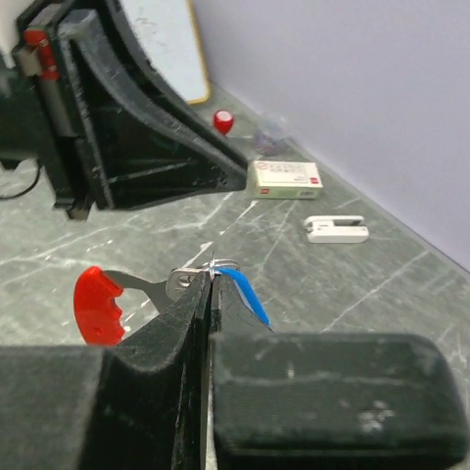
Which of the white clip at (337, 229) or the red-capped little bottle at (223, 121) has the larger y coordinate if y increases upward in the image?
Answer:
The red-capped little bottle.
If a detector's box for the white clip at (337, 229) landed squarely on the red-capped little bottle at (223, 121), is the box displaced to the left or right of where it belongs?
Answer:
Left.
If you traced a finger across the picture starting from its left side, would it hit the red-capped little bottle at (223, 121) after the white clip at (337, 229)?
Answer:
No.
